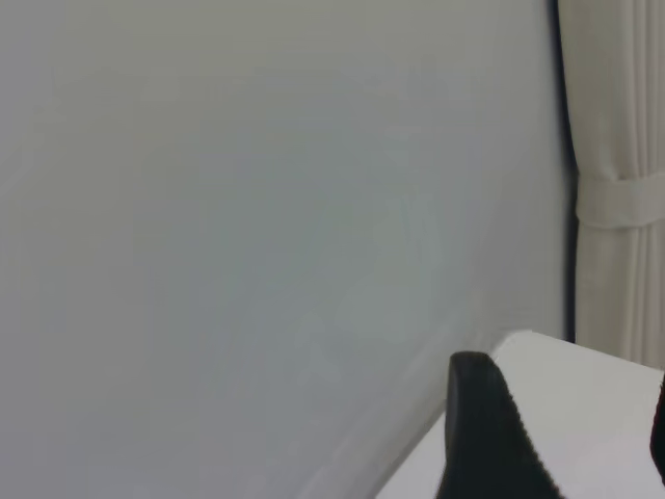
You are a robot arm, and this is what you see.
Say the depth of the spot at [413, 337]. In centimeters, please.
about 84 cm
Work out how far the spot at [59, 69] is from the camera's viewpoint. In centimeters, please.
about 39 cm
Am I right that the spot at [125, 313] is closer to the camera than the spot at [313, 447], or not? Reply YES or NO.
YES
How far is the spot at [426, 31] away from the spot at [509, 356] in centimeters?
about 50 cm
